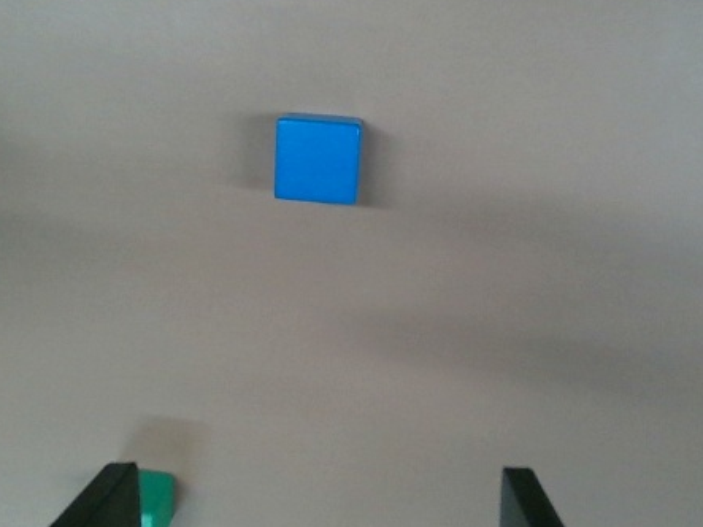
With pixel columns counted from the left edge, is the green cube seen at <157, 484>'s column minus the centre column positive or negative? Negative
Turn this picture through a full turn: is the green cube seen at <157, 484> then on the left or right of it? Left
